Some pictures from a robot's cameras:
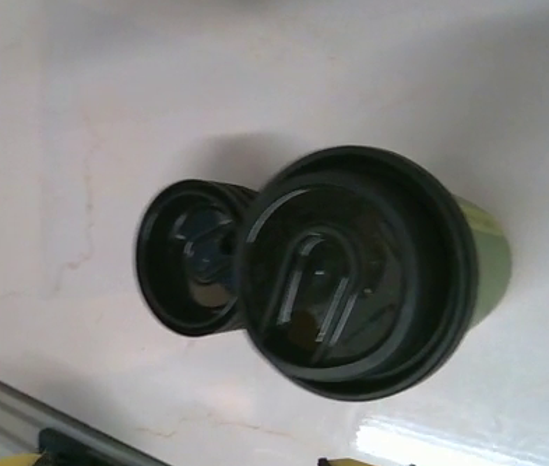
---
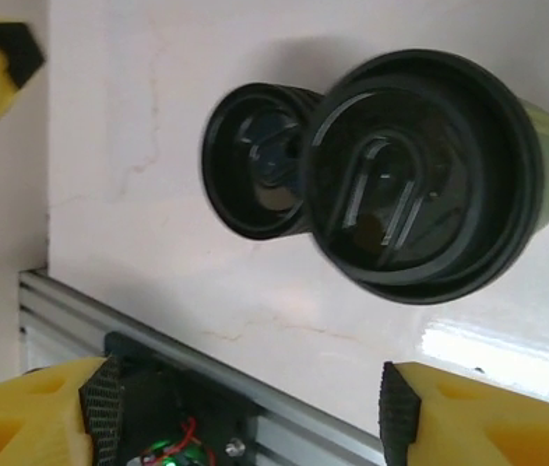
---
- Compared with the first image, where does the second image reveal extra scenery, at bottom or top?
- Bottom
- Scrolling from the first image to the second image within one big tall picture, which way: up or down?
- Down
